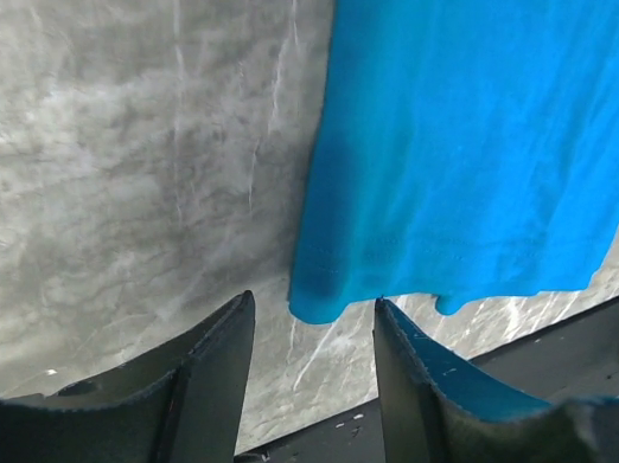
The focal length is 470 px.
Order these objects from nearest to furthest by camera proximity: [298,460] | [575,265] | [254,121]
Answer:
[254,121] < [298,460] < [575,265]

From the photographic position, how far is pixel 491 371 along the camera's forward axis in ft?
0.904

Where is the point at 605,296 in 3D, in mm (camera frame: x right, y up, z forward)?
(200, -44, 300)

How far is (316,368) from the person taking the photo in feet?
0.683

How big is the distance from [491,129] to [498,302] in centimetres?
10.9

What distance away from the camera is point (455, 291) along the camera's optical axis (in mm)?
209

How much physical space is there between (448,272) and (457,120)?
67 millimetres

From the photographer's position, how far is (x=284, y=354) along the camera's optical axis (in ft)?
0.640

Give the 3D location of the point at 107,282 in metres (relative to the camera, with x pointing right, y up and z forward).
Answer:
(-0.063, -0.016, 0.147)

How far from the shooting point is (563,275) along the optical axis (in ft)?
0.823

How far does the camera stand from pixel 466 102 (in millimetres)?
170

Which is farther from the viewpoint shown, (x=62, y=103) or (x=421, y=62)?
(x=421, y=62)

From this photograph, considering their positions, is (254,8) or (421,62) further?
(421,62)

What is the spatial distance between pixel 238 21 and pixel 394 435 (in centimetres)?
11.3

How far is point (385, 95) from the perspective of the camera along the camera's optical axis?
0.155m

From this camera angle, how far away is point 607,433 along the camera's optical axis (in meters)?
0.030

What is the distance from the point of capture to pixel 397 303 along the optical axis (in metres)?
0.211

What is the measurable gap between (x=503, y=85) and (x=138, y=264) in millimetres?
145

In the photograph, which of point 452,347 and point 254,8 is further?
point 452,347

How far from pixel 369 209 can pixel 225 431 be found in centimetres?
9.4

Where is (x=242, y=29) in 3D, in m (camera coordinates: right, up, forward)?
(-0.018, 0.056, 0.130)

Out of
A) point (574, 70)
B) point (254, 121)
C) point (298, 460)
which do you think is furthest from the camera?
point (298, 460)

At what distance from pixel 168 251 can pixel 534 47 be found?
0.151m
